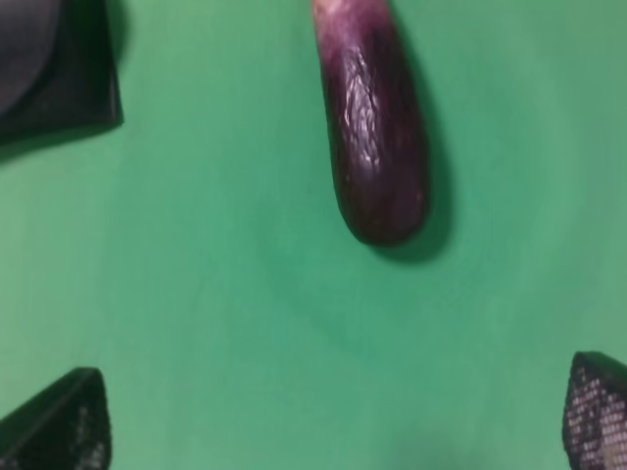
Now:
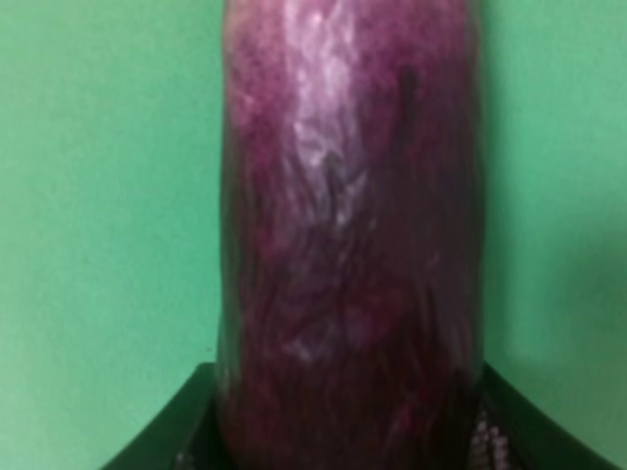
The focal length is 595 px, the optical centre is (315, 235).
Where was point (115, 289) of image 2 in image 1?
[266, 175]
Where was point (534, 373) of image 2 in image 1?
[466, 193]
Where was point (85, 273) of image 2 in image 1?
[253, 169]
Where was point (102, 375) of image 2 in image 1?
[262, 219]
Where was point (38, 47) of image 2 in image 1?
[233, 78]
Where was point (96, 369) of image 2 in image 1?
[260, 216]
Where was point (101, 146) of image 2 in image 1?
[258, 113]
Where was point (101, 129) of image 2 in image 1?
[258, 106]
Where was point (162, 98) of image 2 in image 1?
[281, 90]
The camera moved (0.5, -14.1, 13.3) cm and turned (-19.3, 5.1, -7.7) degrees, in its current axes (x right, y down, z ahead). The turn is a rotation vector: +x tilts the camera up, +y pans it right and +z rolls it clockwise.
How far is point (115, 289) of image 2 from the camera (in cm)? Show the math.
Match in image 1: (266, 175)
Lens distortion: small
Without the rotation = (266, 175) rotated by (19.3, -5.1, 7.7) degrees = (228, -56)
Shift in y = -56 - 289 = -345 px
Pixels from centre = -56 - 235 = -291 px
Depth = (focal length * move down - pixels from centre * move ahead) / shift = (595 * (-14.1) - (-291) * 13.3) / (-345) = (-8389.5 - (-3870.3)) / (-345) = -4519.2 / (-345) = 13.1 cm
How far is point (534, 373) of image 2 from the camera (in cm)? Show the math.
Match in image 1: (466, 193)
Lens distortion: small
Without the rotation = (466, 193) rotated by (19.3, -5.1, 7.7) degrees = (439, 1)
Shift in y = 1 - 373 = -372 px
Pixels from centre = 1 - 235 = -234 px
Depth = (focal length * move down - pixels from centre * move ahead) / shift = (595 * (-14.1) - (-234) * 13.3) / (-372) = (-8389.5 - (-3112.2)) / (-372) = -5277.3 / (-372) = 14.2 cm
